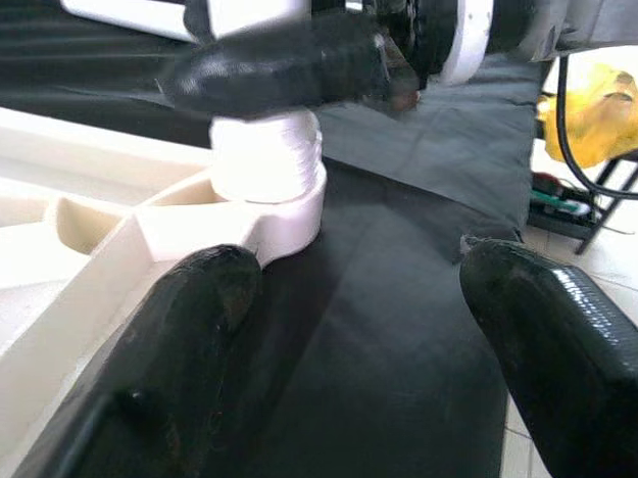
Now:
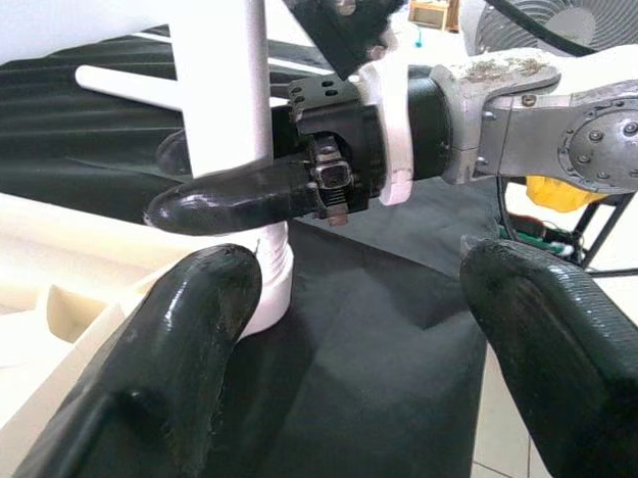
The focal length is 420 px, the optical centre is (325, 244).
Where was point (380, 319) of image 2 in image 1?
[403, 254]
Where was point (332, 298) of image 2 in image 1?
[349, 232]
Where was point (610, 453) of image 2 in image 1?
on the gripper
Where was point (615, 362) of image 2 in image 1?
on the gripper
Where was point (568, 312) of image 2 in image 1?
on the gripper
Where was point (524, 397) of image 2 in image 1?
on the gripper
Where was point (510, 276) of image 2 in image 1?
on the gripper
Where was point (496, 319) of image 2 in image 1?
on the gripper
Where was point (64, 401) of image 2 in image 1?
on the gripper
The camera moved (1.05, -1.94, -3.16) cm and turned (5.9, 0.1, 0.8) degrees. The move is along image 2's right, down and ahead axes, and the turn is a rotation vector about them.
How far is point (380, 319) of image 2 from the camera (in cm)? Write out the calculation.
Same point in image 1: (403, 254)
Lens distortion: small
Without the rotation = (403, 254) rotated by (-5.9, -0.1, -0.8) degrees = (403, 296)
Disparity in x = 403 − 380 = 23 px
Pixels from centre = 403 − 325 = 78 px
Depth = (focal length × move right − pixels from centre × move ahead) ÷ disparity = (420 × 1.05 − 78 × (-3.16)) ÷ 23 = (441 − (-246.48)) ÷ 23 = 687.48 ÷ 23 = 29.9 cm
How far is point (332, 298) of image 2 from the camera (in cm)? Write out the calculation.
Same point in image 1: (349, 232)
Lens distortion: small
Without the rotation = (349, 232) rotated by (-5.9, -0.1, -0.8) degrees = (348, 275)
Disparity in y = 275 − 298 = -23 px
Pixels from centre = 275 − 244 = 31 px
Depth = (focal length × move down − pixels from centre × move ahead) ÷ disparity = (420 × (-1.94) − 31 × (-3.16)) ÷ (-23) = (-814.8 − (-97.96)) ÷ (-23) = -716.84 ÷ (-23) = 31.2 cm
